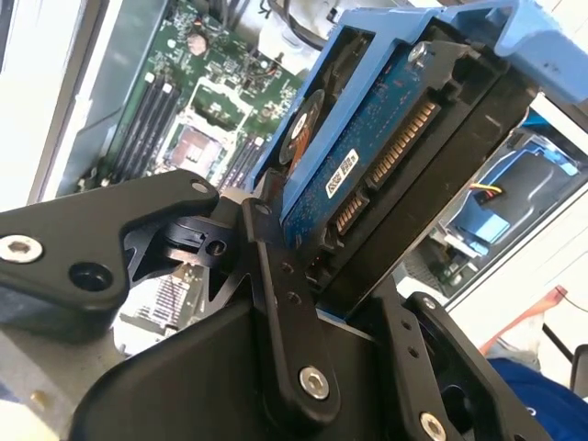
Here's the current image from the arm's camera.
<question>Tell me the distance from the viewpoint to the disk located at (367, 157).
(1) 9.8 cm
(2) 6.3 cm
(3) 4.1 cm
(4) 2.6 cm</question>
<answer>(1)</answer>
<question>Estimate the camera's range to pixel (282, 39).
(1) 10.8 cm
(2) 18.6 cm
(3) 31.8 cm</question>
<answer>(3)</answer>
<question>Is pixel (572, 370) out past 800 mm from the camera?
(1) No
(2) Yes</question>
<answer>(2)</answer>
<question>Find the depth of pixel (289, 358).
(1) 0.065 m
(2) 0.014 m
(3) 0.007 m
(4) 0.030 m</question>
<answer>(1)</answer>
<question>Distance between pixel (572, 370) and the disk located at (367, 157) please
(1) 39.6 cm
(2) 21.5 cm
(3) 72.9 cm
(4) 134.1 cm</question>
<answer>(4)</answer>
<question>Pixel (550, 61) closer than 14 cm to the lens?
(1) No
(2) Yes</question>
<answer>(2)</answer>
